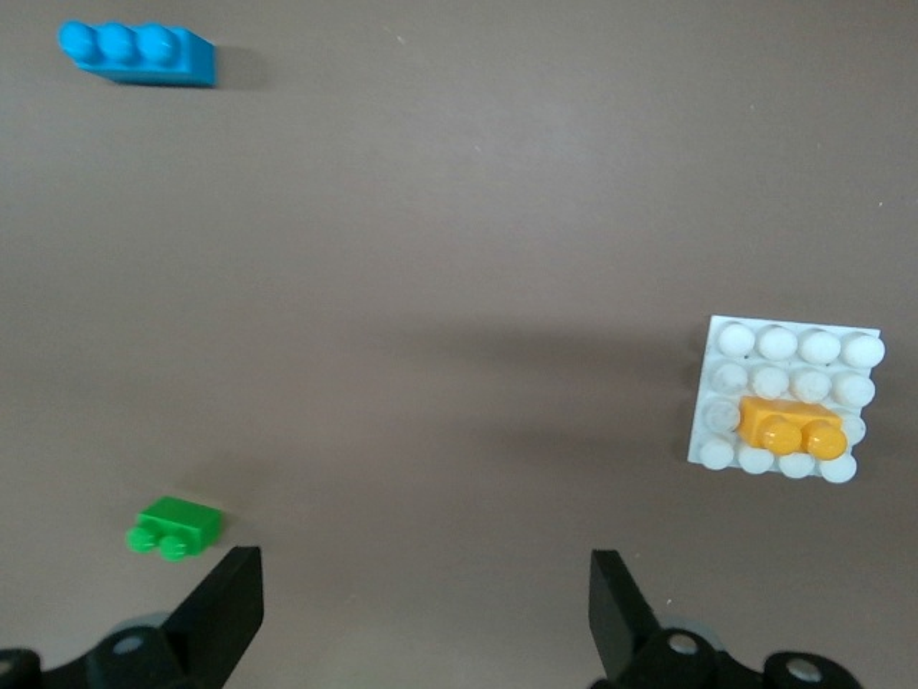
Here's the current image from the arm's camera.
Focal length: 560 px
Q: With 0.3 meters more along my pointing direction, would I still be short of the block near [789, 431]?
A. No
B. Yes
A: A
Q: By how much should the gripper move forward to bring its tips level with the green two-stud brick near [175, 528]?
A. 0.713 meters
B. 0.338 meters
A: B
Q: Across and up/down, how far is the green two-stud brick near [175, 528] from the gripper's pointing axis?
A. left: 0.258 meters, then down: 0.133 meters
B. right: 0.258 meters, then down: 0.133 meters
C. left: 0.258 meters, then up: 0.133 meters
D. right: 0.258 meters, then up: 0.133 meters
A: A
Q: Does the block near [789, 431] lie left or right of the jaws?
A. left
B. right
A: B
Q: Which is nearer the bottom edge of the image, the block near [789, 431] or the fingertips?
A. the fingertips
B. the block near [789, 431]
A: A
